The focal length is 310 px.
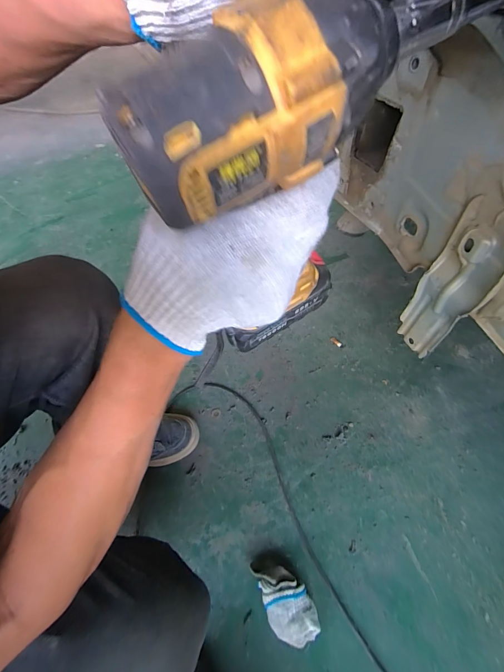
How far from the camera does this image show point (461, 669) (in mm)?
445

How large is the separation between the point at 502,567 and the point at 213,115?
0.758m

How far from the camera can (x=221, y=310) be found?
7.38 inches

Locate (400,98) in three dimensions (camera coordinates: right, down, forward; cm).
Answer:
(16.1, -25.8, 33.9)

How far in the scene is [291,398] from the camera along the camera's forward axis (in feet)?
2.386

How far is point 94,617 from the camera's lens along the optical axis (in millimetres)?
316

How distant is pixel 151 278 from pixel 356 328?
74.0cm

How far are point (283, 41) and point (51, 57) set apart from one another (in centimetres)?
19.7

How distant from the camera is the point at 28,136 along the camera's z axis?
1.625 metres

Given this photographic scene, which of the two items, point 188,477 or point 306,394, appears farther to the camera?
point 306,394

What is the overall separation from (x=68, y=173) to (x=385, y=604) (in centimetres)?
175.6

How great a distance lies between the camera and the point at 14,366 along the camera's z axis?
1.018ft

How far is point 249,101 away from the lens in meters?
0.109

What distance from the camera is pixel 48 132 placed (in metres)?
1.647

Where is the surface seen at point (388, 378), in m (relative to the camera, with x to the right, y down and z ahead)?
(0.324, 0.101, 0.742)

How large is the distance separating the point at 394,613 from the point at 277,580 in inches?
7.37

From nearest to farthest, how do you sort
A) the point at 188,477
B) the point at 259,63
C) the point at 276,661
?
the point at 259,63
the point at 276,661
the point at 188,477

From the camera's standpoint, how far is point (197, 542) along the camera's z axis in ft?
1.878

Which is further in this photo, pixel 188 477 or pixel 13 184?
pixel 13 184

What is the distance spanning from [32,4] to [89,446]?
10.21 inches

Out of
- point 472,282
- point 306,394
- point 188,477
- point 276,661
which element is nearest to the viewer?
point 472,282

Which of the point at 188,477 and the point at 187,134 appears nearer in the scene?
the point at 187,134

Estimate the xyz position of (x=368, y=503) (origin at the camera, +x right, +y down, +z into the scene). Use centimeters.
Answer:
(22.0, 31.7, 58.9)
